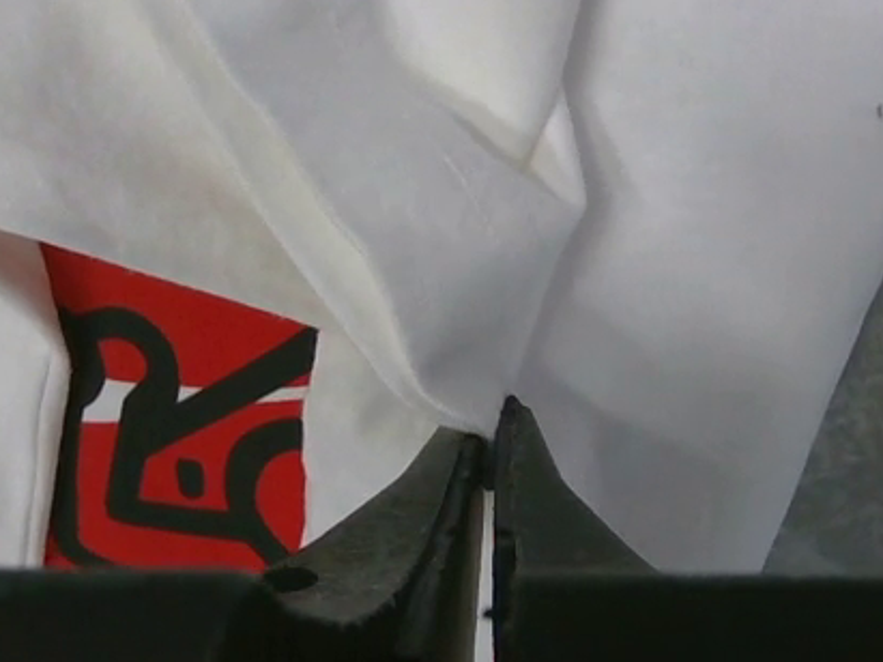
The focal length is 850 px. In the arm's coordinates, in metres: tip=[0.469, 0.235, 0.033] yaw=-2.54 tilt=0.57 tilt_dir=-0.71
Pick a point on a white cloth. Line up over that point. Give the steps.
White cloth: pixel (563, 108)
Where the gripper would land: (500, 407)
Error right in the image ~ 0.012 m
Error up in the image ~ 0.055 m
Image right, in the arm's axes = (cos(yaw), sin(yaw)) = (cos(-2.54), sin(-2.54)) = (-0.824, -0.566)
Image up, in the arm's axes = (-sin(yaw), cos(yaw)) = (0.566, -0.824)
Move = error right * image right + error up * image up = 0.012 * (-0.824, -0.566) + 0.055 * (0.566, -0.824) = (0.021, -0.052) m
Target = tip + move = (0.469, 0.235) + (0.021, -0.052) = (0.490, 0.183) m
Distance to move = sqrt(0.021**2 + (-0.052)**2) = 0.056 m
Lined up before moving (within 0.02 m)? 0.056 >= 0.02, so no
